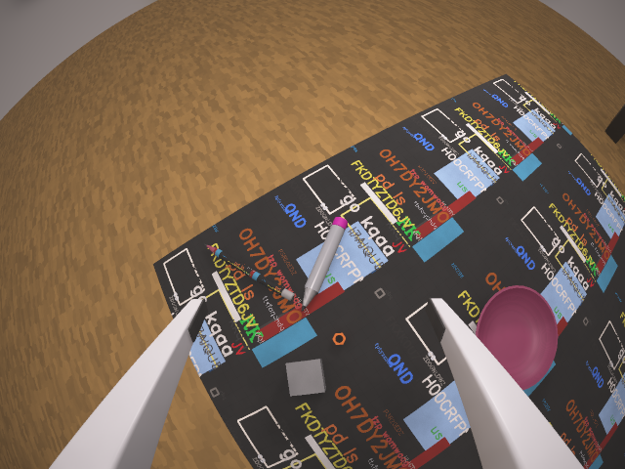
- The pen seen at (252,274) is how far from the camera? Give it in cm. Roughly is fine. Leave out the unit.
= 33
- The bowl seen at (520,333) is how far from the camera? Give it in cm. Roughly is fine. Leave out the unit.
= 28
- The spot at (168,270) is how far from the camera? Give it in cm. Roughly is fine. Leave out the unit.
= 36
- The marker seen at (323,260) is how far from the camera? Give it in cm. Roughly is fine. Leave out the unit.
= 33
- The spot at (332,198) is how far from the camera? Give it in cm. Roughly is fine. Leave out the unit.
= 38
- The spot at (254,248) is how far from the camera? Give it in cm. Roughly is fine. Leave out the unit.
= 36
